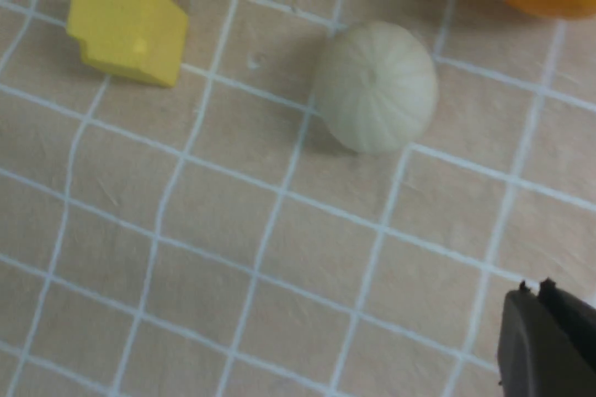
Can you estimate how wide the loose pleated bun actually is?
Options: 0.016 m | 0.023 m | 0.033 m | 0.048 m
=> 0.048 m
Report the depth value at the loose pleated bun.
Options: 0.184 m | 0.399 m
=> 0.184 m
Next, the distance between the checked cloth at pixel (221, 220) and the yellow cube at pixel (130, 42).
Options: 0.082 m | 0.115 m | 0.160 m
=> 0.082 m
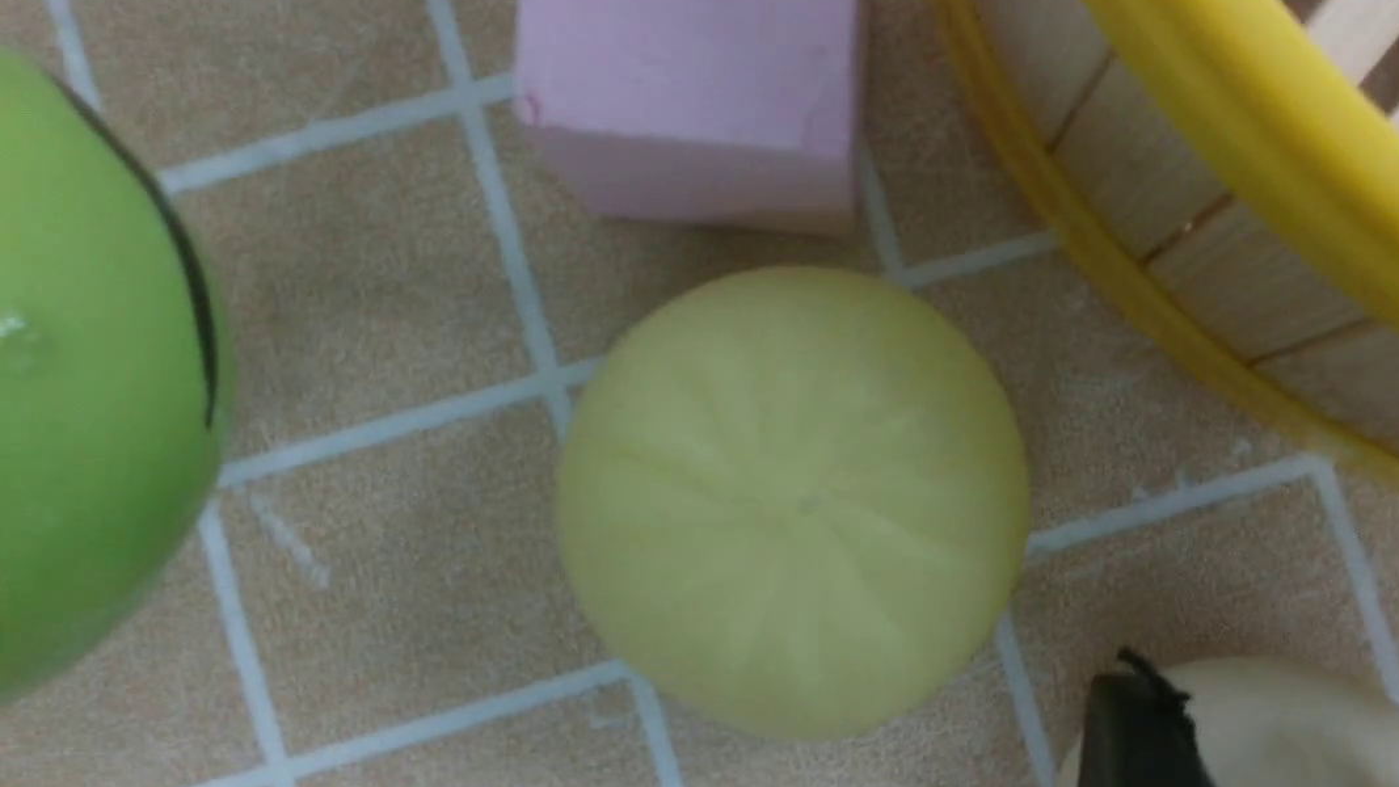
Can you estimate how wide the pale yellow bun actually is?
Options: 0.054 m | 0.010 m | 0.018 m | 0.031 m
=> 0.054 m
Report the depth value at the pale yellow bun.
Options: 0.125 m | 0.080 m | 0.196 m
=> 0.125 m
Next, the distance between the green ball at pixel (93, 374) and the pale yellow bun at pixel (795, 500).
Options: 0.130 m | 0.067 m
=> 0.067 m
